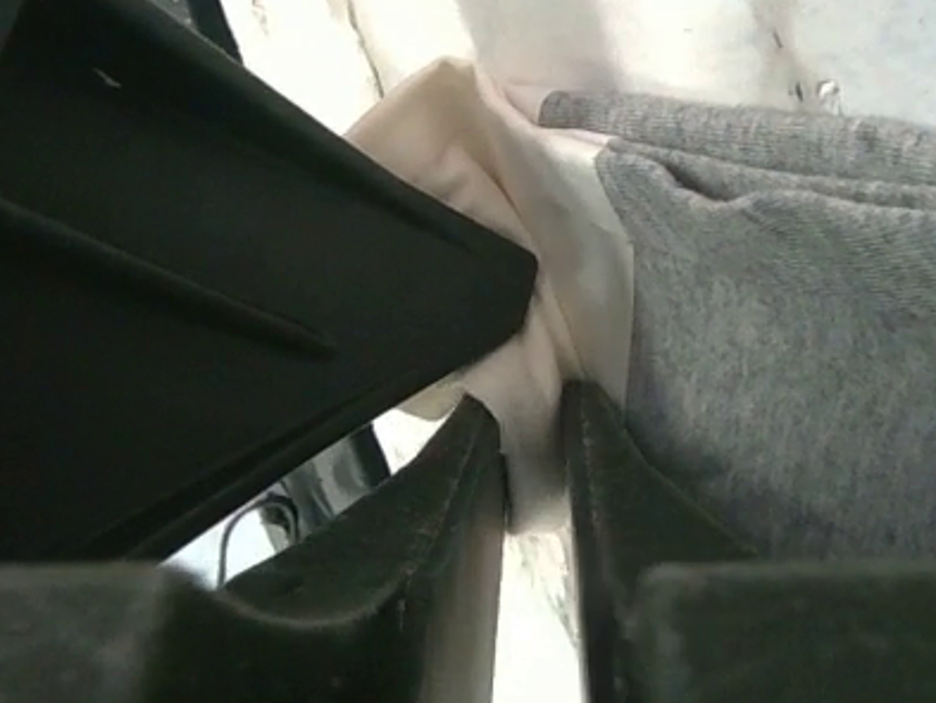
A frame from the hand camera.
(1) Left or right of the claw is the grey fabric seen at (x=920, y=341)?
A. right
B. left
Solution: A. right
